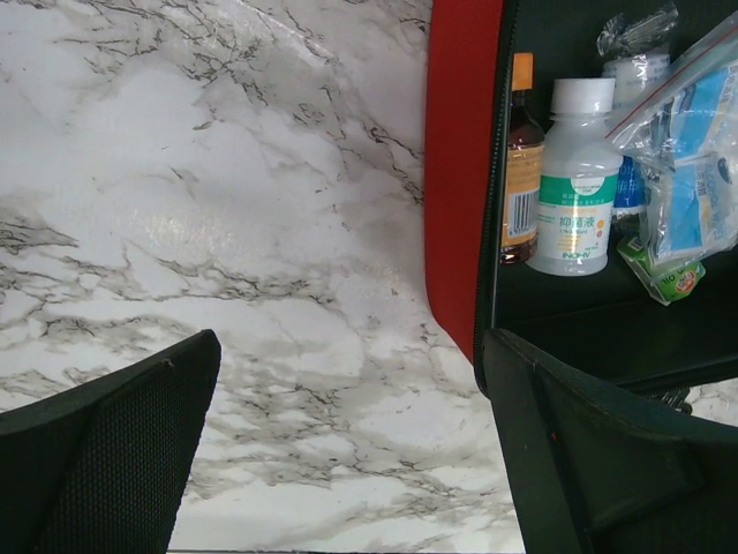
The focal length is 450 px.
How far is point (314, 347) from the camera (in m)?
0.29
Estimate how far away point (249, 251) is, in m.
0.26
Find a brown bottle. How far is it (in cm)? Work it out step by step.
Position in the image: (526, 133)
Endpoints: (517, 261), (531, 55)
Size in pixels = sqrt((531 - 517)**2 + (261 - 55)**2) = 206 px
Real size ~ 9.8 cm
Distance = focal length * real size / size in pixels = 450 * 9.8 / 206 = 21.4 cm
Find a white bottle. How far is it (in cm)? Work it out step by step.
Position in the image: (582, 164)
Endpoints: (565, 275), (595, 78)
Size in pixels = sqrt((595 - 565)**2 + (275 - 78)**2) = 199 px
Real size ~ 9.9 cm
Distance = focal length * real size / size in pixels = 450 * 9.9 / 199 = 22.4 cm
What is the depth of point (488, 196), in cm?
17.8
